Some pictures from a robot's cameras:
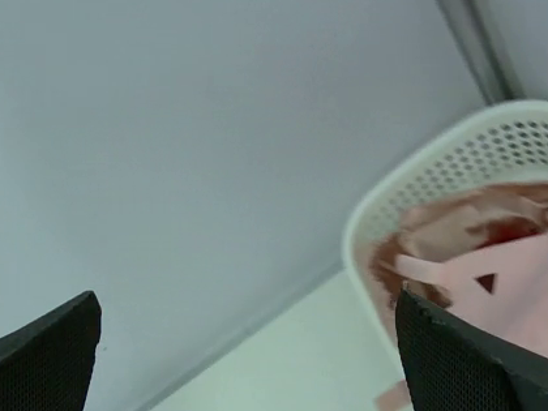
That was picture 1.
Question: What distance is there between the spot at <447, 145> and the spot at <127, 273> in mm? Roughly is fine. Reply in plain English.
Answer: The spot at <447, 145> and the spot at <127, 273> sit about 355 mm from each other.

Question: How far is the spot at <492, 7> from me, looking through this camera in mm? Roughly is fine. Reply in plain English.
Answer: From where the picture was taken, the spot at <492, 7> is about 418 mm away.

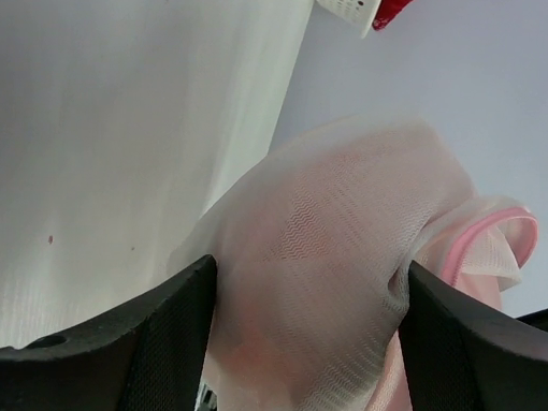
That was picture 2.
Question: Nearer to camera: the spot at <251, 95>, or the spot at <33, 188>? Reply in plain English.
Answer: Between the spot at <251, 95> and the spot at <33, 188>, the one closer to the camera is the spot at <33, 188>.

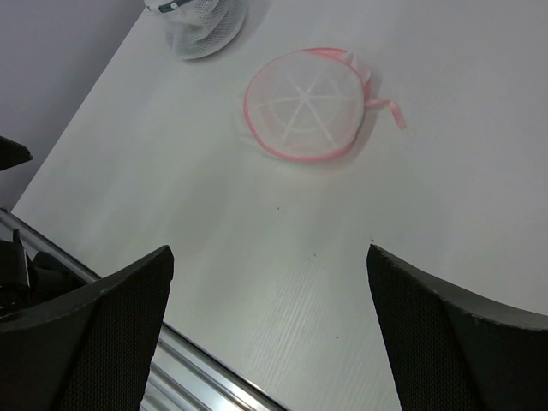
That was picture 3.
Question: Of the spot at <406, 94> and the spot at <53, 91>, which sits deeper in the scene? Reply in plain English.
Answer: Comparing the spot at <406, 94> with the spot at <53, 91>, the object at greater depth is the spot at <53, 91>.

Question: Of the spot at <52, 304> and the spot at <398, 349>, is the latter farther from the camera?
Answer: Yes

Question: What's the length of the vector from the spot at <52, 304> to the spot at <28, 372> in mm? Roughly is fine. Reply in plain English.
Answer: The direct distance between the spot at <52, 304> and the spot at <28, 372> works out to 28 mm.

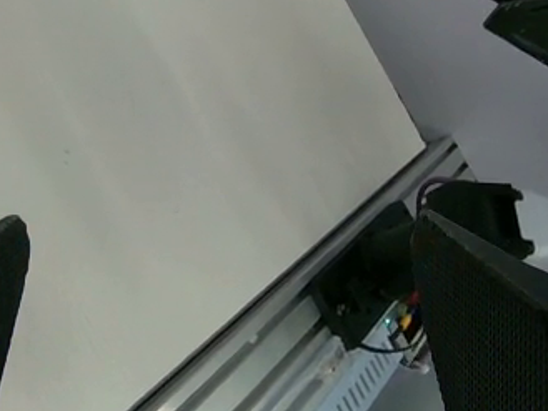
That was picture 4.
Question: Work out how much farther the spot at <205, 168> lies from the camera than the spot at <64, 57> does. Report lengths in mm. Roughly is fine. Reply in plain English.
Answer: The extra depth of the spot at <205, 168> over the spot at <64, 57> is 71 mm.

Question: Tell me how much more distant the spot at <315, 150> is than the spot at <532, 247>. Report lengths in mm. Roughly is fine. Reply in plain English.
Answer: The additional distance from the camera to the spot at <315, 150>, beyond the spot at <532, 247>, is 112 mm.

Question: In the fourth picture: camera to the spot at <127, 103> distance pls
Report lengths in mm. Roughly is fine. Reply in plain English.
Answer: The depth of the spot at <127, 103> is 496 mm.

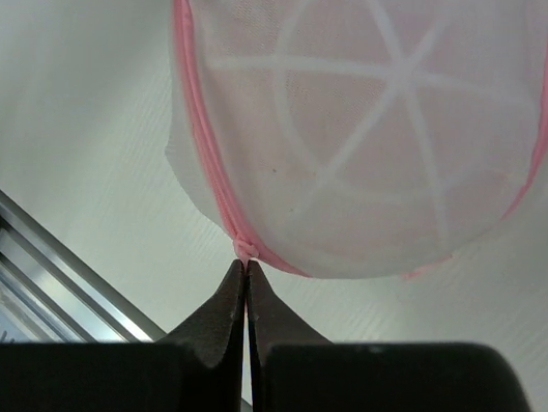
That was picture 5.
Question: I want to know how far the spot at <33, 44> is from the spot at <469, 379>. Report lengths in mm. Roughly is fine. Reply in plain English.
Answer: A straight line from the spot at <33, 44> to the spot at <469, 379> would be 388 mm long.

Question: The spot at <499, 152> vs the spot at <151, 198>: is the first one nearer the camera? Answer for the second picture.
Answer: No

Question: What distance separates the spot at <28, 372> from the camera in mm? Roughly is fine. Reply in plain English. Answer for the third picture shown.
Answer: The range from the camera to the spot at <28, 372> is 62 mm.

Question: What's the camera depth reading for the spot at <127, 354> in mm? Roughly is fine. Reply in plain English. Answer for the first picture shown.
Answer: Looking through the camera, the spot at <127, 354> is about 626 mm away.

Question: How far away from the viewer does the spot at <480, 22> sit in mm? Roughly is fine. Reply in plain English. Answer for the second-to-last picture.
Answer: The scene depth at the spot at <480, 22> is 807 mm.

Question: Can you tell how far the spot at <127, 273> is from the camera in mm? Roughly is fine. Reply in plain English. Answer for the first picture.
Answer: The spot at <127, 273> appears at a camera distance of 543 mm.

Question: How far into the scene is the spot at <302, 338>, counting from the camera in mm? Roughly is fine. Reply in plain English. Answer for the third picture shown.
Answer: Along the camera's viewing axis, the spot at <302, 338> is 386 mm out.

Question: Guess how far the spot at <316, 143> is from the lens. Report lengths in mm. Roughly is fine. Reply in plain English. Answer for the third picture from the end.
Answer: Seen from the camera, the spot at <316, 143> lies at a depth of 418 mm.

